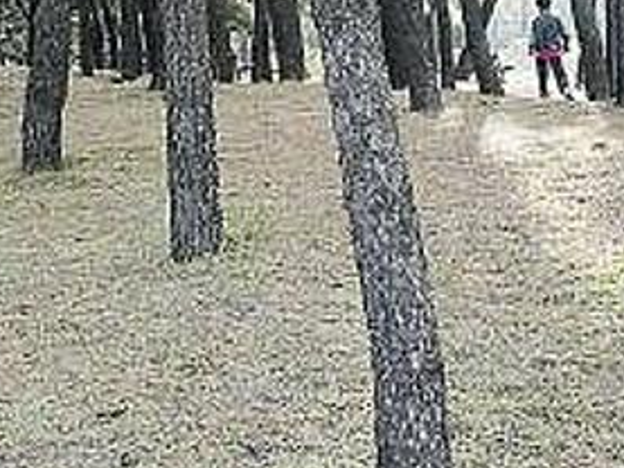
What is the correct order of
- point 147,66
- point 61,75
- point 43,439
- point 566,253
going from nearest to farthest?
point 43,439 → point 566,253 → point 61,75 → point 147,66

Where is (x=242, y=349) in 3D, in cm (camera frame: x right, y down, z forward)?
(-34, 56, 688)

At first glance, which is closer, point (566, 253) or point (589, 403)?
point (589, 403)

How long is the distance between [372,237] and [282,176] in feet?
19.7

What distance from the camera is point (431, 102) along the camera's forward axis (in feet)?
46.2

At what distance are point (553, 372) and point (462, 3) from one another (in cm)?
1052

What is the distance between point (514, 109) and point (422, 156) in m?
3.39

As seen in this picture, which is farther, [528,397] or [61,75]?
[61,75]

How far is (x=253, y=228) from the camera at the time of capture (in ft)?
29.5

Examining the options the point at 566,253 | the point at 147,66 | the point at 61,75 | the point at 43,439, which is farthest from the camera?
the point at 147,66

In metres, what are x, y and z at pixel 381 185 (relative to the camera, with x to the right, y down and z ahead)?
(0.21, -0.15, 4.52)

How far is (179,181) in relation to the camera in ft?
27.3

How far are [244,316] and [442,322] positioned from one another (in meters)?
1.00

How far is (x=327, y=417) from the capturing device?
6.05 metres

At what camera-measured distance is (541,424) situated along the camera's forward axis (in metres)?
6.00

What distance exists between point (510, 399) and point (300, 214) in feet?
10.8

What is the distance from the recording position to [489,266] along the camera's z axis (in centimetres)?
818

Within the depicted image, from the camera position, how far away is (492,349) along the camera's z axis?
22.4 feet

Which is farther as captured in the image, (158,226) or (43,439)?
(158,226)

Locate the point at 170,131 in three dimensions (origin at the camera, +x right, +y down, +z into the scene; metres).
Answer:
(-0.84, -0.61, 8.40)

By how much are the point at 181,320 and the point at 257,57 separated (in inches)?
472

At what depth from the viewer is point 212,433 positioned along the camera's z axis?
19.4 ft

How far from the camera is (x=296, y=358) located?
6752 millimetres
